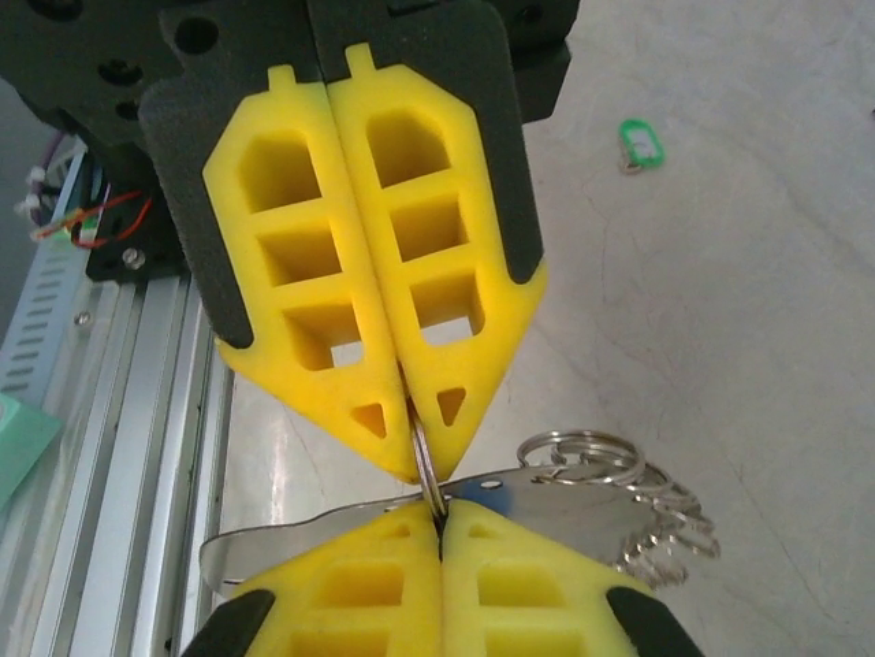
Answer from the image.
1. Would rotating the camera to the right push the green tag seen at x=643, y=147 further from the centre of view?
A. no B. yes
A
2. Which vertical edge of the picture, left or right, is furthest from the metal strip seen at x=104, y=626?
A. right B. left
A
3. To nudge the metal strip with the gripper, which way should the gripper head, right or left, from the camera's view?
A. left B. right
A
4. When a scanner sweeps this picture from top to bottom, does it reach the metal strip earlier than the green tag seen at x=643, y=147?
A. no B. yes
A
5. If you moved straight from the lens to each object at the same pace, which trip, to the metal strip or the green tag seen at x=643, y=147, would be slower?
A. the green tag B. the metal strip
A
